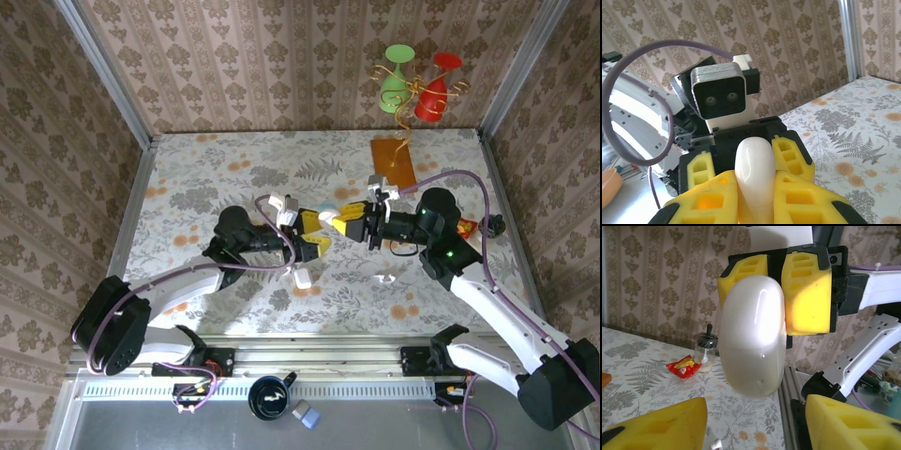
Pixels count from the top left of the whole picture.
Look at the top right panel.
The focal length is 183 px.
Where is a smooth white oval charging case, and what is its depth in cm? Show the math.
Location: (753, 170)
Endpoints: (736, 180), (774, 180)
Size in the image = 774 − 736 = 38 px
True size ≈ 1.7 cm
Distance from the camera = focal length × true size ÷ size in the image = 183 × 1.7 ÷ 38 = 8.2 cm
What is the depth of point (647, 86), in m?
0.313
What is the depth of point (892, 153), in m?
0.428
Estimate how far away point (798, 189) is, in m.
0.071
